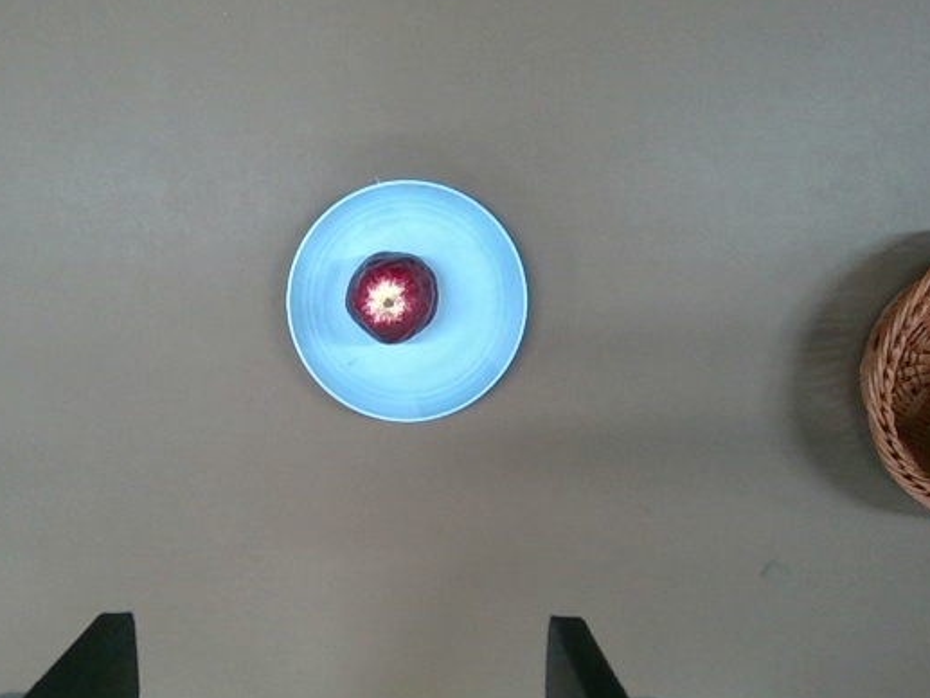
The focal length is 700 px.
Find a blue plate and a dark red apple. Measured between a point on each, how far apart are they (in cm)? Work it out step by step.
Blue plate: pixel (429, 376), depth ≈ 60.2 cm
Dark red apple: pixel (393, 283), depth ≈ 51.5 cm
Difference across the image ≈ 7.4 cm
Depth difference = 60.2 - 51.5 = 8.7 cm
Distance = sqrt(difference across the image^2 + depth difference^2) = sqrt(7.4^2 + 8.7^2) = 11.4 cm
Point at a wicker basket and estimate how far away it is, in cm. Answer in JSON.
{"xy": [909, 358], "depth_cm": 57.6}
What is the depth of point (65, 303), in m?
0.61
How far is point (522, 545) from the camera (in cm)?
64.4
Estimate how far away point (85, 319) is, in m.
0.61
